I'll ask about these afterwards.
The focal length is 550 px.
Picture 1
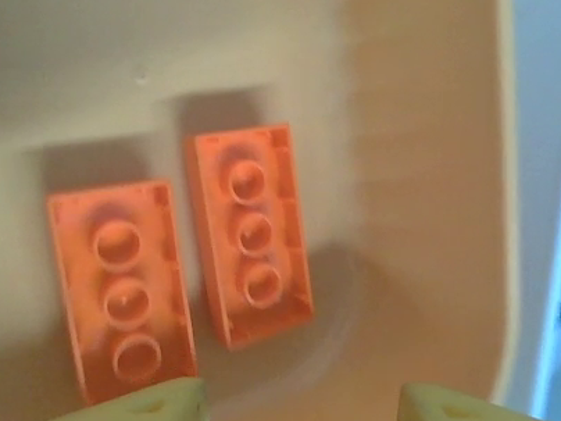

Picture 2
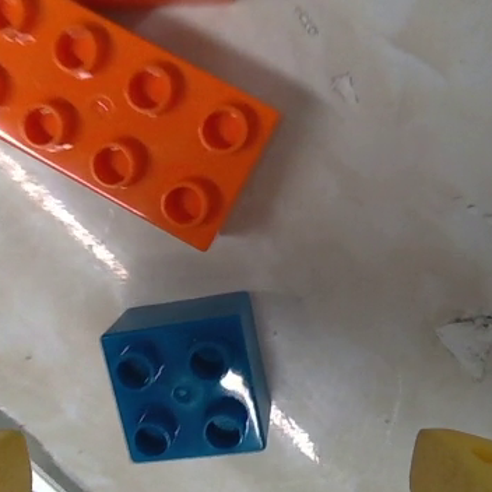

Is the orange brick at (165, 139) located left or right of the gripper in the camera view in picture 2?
Left
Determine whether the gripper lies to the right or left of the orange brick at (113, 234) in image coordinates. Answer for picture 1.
Right
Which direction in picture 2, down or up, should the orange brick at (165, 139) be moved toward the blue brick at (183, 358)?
Down
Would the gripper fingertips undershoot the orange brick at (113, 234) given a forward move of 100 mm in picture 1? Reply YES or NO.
NO
